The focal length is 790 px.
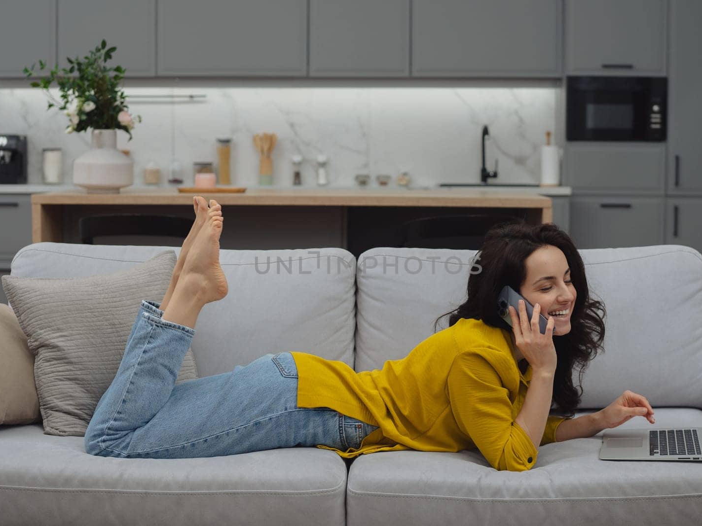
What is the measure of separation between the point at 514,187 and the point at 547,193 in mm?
568

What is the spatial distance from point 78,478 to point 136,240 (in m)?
2.53

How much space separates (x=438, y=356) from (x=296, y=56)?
3591 millimetres

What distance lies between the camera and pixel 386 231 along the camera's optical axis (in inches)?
165

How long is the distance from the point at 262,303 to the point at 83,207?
68.3 inches

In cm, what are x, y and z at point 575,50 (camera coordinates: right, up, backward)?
(135, 128, -472)

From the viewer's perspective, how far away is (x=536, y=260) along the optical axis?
1677 mm

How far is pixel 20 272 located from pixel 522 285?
4.53 feet

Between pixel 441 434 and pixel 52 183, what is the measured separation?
4.24 meters

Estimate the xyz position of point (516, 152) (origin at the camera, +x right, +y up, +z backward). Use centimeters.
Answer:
(111, 74, -524)

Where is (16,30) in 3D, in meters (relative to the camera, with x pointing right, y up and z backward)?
(-2.10, 1.46, -4.99)

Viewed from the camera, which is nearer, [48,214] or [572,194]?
[48,214]

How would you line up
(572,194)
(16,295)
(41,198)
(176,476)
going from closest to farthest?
1. (176,476)
2. (16,295)
3. (41,198)
4. (572,194)

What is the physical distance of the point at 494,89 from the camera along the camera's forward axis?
5193 millimetres

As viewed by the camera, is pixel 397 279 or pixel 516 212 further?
pixel 516 212

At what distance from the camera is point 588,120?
4.75 m

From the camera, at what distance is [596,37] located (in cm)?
471

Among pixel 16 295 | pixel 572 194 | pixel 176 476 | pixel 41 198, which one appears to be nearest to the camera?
pixel 176 476

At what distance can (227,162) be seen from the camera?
5271 millimetres

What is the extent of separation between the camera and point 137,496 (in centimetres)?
160

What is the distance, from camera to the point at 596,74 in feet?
15.6

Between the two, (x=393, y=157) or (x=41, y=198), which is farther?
(x=393, y=157)

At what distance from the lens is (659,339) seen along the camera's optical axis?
207 centimetres
